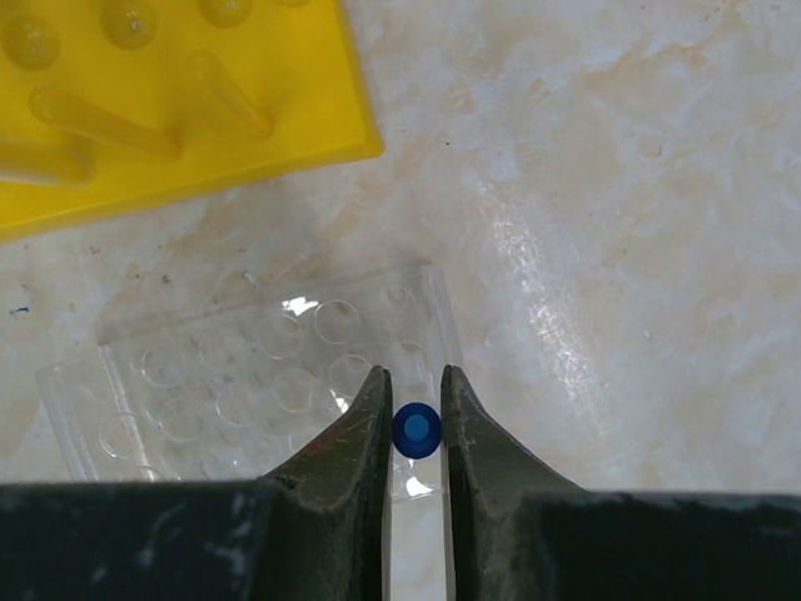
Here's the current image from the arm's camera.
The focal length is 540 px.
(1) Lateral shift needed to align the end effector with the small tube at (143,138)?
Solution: Left: 8.9 centimeters.
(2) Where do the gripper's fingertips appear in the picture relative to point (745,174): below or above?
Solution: Below.
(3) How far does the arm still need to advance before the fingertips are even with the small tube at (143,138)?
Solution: 6.9 centimeters.
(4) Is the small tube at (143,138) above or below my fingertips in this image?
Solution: Above.
